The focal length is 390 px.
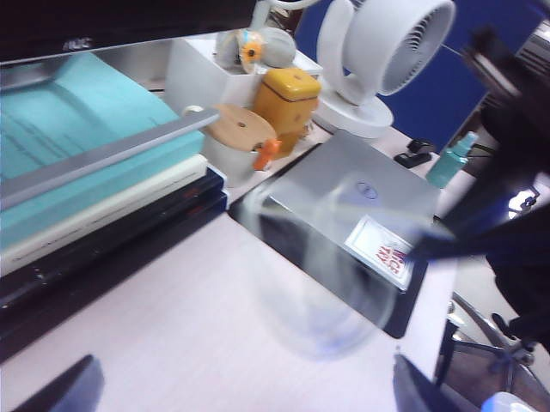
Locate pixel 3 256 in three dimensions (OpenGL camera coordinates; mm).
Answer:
(-203, -36, -284)

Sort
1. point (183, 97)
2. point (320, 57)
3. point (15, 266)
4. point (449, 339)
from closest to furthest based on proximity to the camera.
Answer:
1. point (15, 266)
2. point (183, 97)
3. point (320, 57)
4. point (449, 339)

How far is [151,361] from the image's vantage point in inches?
13.34

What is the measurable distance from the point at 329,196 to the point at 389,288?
6.34 inches

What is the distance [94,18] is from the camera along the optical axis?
306 millimetres

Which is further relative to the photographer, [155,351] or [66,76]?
[66,76]

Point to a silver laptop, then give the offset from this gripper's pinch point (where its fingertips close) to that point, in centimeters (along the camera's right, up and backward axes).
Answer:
(362, 198), offset (13.6, 5.1, -52.2)

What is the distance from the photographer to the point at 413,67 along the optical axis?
77.9 cm

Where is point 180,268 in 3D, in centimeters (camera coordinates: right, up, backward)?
(-11.0, -6.6, -42.1)

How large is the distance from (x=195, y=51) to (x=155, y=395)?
17.36 inches

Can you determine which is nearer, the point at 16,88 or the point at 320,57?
the point at 16,88

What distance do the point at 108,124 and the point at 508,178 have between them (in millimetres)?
357

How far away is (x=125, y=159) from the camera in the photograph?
36.7cm

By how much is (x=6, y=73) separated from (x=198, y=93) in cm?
25.0

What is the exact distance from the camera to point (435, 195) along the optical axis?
0.717 meters

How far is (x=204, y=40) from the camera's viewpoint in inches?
22.28

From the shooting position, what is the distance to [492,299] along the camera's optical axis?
1.642 metres

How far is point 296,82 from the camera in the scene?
0.566 metres
